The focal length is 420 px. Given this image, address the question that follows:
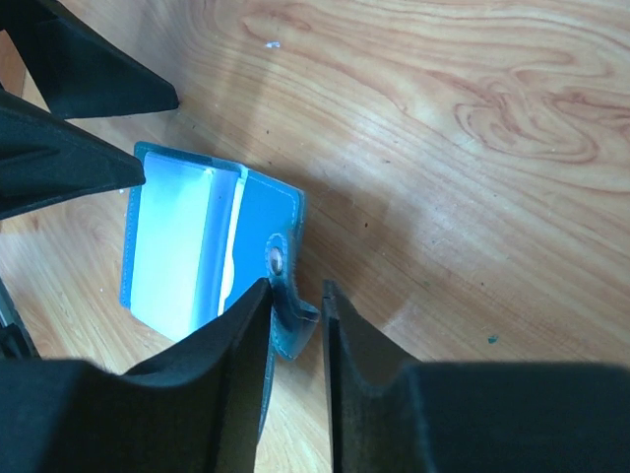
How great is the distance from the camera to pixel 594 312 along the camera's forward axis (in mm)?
125

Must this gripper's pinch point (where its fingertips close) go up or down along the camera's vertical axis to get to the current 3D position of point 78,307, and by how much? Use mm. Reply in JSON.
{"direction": "down", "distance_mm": 41}

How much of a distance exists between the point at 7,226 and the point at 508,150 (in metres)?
0.517

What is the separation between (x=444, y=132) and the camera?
0.494 feet

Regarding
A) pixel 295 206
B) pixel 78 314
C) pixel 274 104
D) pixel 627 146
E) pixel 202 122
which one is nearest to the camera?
pixel 627 146

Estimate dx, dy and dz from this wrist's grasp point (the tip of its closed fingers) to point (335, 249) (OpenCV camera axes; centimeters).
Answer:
(1.5, -1.3, 3.4)

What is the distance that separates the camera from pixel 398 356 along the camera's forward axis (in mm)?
82

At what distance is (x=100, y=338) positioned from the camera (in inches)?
12.95

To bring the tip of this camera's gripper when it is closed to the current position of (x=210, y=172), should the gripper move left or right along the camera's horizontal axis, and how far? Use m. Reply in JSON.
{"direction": "left", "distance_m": 0.043}

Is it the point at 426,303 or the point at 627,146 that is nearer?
the point at 627,146

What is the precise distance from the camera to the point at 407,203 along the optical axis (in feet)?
0.528

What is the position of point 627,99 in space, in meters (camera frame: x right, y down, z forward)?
(0.088, -0.038, 0.117)

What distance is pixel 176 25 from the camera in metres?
0.248

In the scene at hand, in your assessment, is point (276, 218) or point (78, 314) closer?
point (276, 218)

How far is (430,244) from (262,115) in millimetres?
106

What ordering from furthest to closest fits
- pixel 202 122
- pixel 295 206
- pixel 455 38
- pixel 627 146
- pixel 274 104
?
pixel 202 122, pixel 274 104, pixel 295 206, pixel 455 38, pixel 627 146

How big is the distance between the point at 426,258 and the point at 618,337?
62 millimetres

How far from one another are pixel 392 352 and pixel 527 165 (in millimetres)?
85

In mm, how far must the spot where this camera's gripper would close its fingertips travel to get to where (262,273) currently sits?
36

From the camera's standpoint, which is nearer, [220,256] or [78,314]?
[220,256]

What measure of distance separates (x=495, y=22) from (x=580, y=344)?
0.346 ft

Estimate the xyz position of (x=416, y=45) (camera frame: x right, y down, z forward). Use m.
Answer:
(0.038, -0.070, 0.155)

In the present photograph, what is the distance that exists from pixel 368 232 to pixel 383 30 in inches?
3.11

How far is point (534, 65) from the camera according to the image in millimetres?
131

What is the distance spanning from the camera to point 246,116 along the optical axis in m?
0.214

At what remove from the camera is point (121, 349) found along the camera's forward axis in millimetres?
308

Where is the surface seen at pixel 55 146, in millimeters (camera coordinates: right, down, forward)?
(-109, -38, 177)
